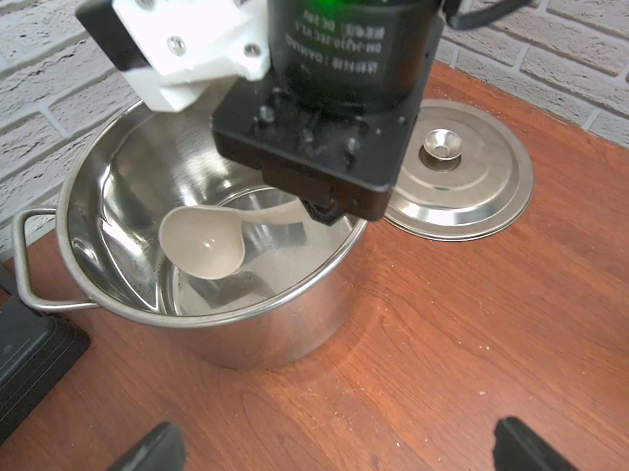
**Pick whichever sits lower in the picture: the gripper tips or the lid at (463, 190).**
the gripper tips

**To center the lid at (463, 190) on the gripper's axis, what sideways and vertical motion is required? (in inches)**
right 7 and down 2

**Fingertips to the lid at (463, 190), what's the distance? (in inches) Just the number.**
16

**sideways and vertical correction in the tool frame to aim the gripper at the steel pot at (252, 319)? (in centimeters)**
left 6 and down 5

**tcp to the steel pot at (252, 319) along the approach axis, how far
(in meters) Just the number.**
0.11

